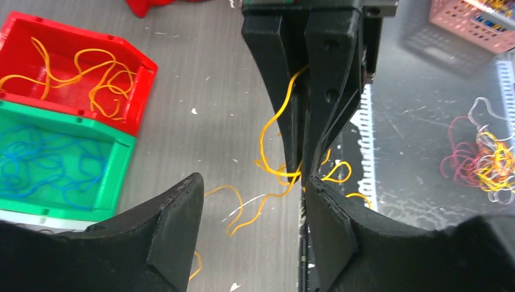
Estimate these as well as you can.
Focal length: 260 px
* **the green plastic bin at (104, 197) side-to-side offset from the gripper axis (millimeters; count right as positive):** -197
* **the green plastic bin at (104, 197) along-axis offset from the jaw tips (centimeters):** 9
